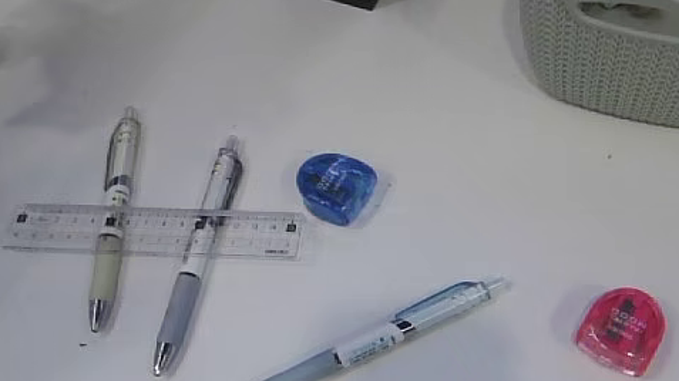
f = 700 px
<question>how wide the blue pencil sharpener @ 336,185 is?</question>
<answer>4.1 cm</answer>
